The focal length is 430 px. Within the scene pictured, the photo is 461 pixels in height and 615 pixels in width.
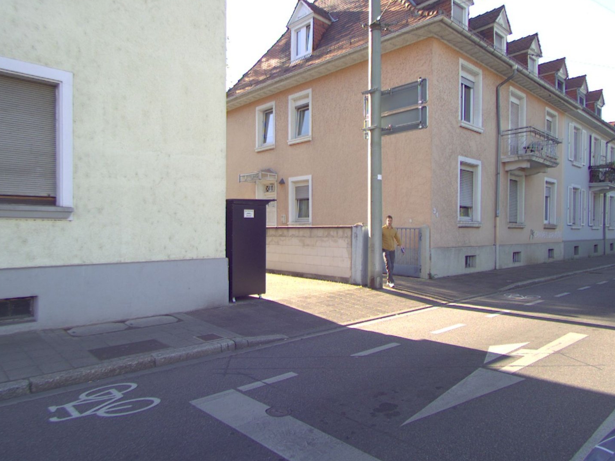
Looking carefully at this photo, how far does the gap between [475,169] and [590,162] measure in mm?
13742

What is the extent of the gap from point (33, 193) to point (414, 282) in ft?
30.8

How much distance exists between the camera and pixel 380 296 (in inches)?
378

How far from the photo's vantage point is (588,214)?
25299 millimetres

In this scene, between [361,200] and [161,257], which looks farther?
[361,200]

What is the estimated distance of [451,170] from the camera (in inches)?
561

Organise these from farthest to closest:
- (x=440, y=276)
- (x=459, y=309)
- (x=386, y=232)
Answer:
(x=440, y=276), (x=386, y=232), (x=459, y=309)

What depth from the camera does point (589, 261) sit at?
20.7 meters

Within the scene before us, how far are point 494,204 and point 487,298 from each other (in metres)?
7.41

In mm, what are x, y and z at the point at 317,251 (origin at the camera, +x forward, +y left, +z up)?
(12053, -267, -570)

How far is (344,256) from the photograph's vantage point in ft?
37.3

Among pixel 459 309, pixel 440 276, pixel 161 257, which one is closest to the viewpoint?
pixel 161 257

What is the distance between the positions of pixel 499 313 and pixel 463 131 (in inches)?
318

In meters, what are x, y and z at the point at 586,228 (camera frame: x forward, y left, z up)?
(25.12, -15.26, 0.13)

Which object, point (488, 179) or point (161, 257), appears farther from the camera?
point (488, 179)

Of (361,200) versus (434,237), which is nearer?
(434,237)

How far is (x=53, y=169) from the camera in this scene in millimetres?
5968

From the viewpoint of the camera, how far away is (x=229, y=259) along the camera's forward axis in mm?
8166

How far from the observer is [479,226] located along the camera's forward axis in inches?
617

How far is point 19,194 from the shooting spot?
5.68 meters

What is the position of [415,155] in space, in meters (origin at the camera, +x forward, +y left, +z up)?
(13.82, -3.35, 2.26)

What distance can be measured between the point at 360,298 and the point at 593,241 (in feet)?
73.8

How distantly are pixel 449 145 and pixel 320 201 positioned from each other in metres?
4.94
